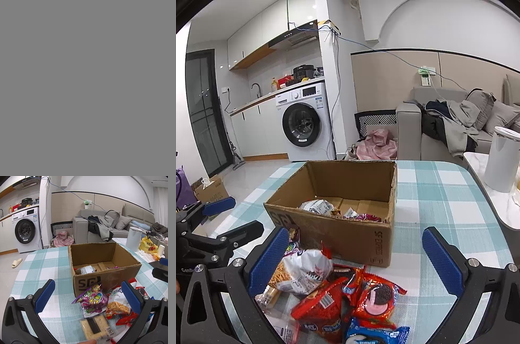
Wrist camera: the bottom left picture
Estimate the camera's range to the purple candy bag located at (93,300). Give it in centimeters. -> 21.2 cm.
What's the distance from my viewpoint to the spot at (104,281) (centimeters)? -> 23.9 cm.
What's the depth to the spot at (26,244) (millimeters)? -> 1536 mm.
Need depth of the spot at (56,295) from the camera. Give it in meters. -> 0.279 m.
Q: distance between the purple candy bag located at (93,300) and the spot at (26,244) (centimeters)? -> 200.3 cm.
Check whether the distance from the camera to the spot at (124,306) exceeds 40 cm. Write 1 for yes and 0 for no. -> 0
